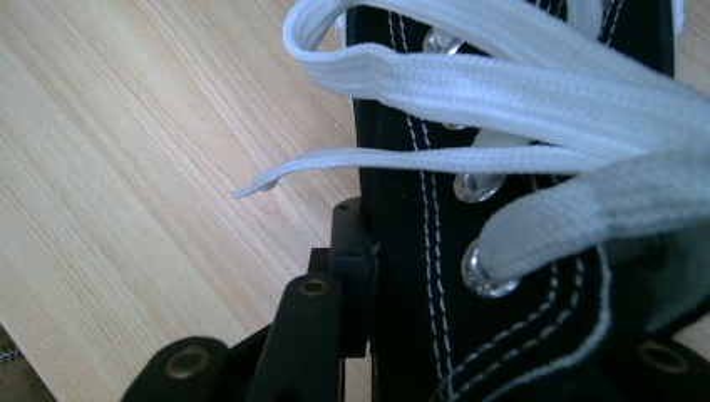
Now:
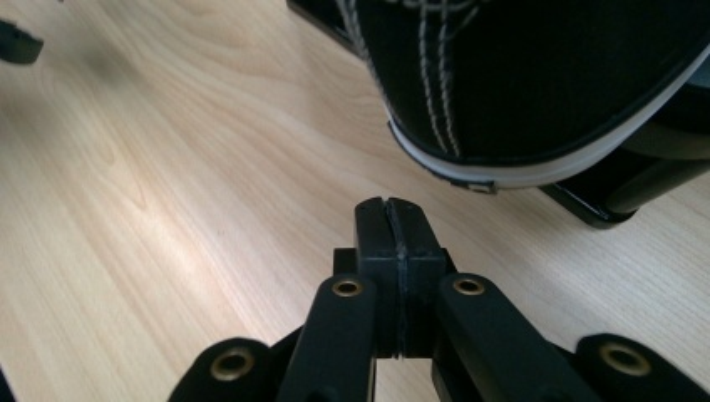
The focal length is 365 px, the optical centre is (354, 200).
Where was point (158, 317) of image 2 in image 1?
[109, 127]
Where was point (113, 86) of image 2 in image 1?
out of view
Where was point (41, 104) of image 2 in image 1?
out of view
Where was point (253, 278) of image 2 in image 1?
[243, 65]
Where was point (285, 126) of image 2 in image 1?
out of view
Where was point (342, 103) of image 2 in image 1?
out of view
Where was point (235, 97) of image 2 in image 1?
out of view
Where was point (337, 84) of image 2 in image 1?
out of view
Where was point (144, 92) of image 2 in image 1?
out of view
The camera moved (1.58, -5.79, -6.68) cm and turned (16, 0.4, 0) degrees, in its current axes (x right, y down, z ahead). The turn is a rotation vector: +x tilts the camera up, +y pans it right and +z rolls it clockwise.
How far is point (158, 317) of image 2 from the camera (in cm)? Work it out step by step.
In image 1: (109, 127)
Lens distortion: small
Corrected for the turn = (109, 127) rotated by (-16, -0.4, 0) degrees = (109, 230)
Parallax in y = 230 - 317 = -87 px
Pixels from centre = 230 - 200 = 30 px
Depth = (focal length × move down - pixels from centre × move ahead) / parallax = (365 × (-5.79) - 30 × (-6.68)) / (-87) = (-2113.35 - (-200.4)) / (-87) = -1912.95 / (-87) = 22.0 cm
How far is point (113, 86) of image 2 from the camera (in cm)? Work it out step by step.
In image 1: out of view, so can't triangulate
Estimated depth ≈ 28.0 cm
